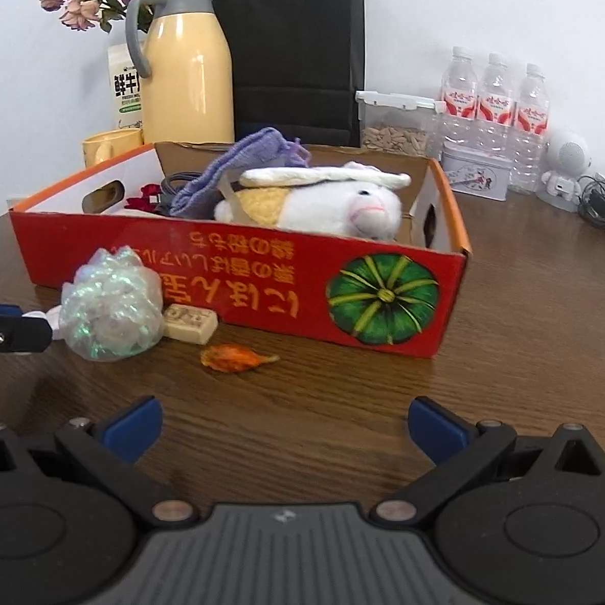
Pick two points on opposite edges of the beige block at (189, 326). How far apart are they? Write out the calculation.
Actual size ≈ 2.4 cm
Edges: (186, 343), (193, 306)
Size in the image = √((193 − 186)² + (343 − 306)²) = 38 px
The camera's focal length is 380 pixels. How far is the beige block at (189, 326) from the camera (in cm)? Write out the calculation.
Distance = focal length × actual size ÷ size in the image = 380 × 2.4 ÷ 38 = 24.0 cm
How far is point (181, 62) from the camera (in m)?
0.420
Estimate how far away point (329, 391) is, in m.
0.197
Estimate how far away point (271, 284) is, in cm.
21.1
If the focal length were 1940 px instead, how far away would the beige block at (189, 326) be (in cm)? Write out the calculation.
Distance = focal length × actual size ÷ size in the image = 1940 × 2.4 ÷ 38 = 122.5 cm
